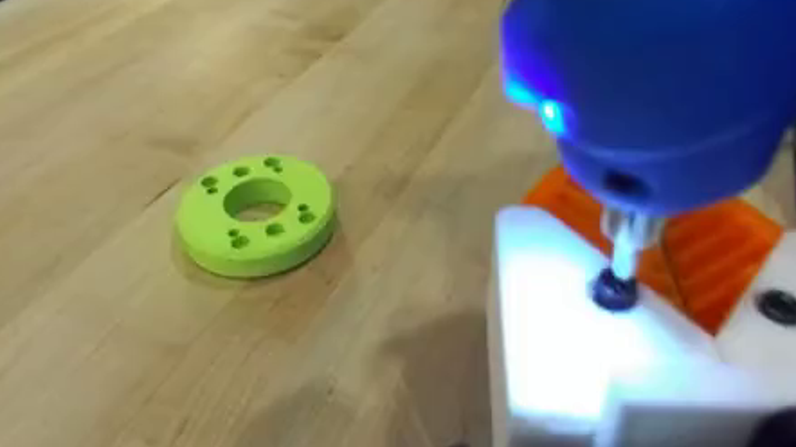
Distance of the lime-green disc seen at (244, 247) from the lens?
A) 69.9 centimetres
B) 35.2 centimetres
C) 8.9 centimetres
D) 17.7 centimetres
B)
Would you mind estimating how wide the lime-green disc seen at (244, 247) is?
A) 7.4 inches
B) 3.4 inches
B)
